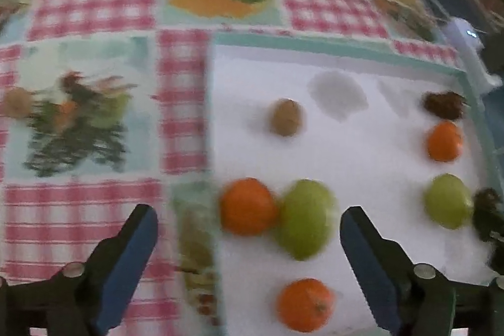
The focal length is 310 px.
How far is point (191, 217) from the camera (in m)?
0.192
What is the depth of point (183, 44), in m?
0.242
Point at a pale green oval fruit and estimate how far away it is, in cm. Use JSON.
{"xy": [306, 219], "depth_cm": 17.3}
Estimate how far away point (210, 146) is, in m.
0.182
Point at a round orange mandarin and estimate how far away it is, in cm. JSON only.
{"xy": [248, 207], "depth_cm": 17.1}
